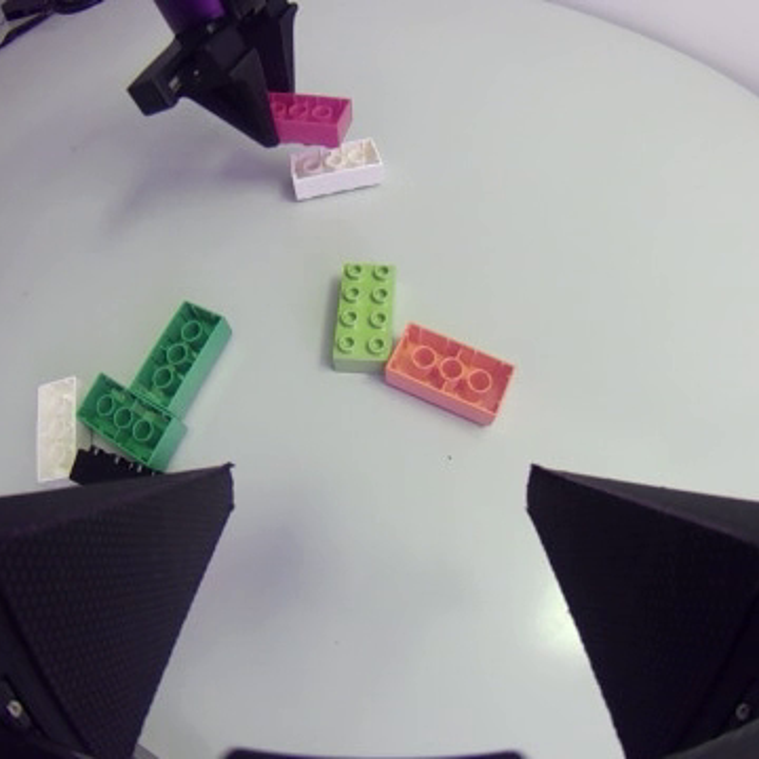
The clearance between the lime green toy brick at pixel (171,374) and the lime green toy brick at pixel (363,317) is 6.3 centimetres.
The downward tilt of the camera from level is 68 degrees.
